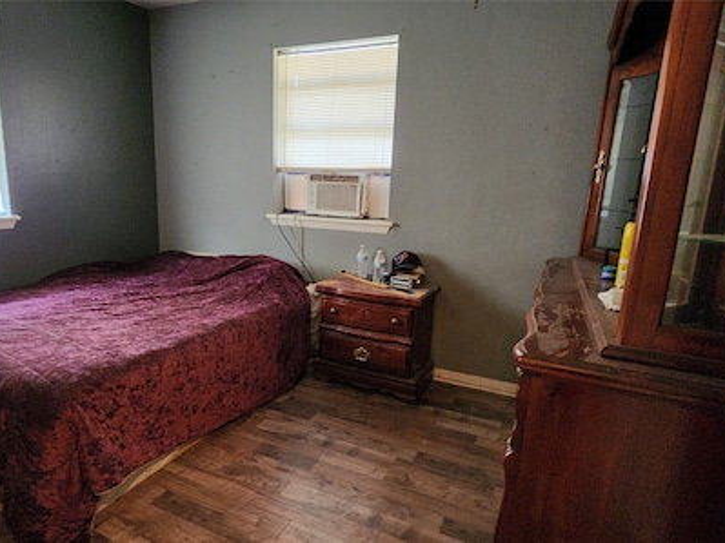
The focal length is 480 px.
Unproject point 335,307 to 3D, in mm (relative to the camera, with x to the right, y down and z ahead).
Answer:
(-168, 208, 2749)

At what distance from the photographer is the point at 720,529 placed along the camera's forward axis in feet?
3.55

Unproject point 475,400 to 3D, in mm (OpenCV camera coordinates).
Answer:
(609, 716, 2747)

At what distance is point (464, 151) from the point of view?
271 centimetres

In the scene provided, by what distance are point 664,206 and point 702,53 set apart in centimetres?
28

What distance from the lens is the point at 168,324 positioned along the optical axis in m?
2.15

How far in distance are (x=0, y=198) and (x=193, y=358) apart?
176cm

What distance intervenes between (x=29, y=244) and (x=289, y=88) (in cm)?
191

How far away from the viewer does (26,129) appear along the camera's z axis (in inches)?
106

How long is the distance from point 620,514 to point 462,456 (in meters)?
1.09

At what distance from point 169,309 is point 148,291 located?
1.40 ft

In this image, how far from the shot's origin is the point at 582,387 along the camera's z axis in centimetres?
111

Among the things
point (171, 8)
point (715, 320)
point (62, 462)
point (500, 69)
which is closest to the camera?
point (715, 320)

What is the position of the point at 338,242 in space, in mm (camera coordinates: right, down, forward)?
(-165, -187, 3084)

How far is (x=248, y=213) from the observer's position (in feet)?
10.9

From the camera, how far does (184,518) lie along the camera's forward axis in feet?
5.50

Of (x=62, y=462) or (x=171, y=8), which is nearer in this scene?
(x=62, y=462)

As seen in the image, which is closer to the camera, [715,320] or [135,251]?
[715,320]

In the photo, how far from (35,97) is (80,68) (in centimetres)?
38

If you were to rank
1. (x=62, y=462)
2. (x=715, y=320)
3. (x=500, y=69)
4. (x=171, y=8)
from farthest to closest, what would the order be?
(x=171, y=8)
(x=500, y=69)
(x=62, y=462)
(x=715, y=320)

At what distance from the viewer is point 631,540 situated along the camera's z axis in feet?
3.76

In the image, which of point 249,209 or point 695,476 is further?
point 249,209

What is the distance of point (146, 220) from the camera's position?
356 cm
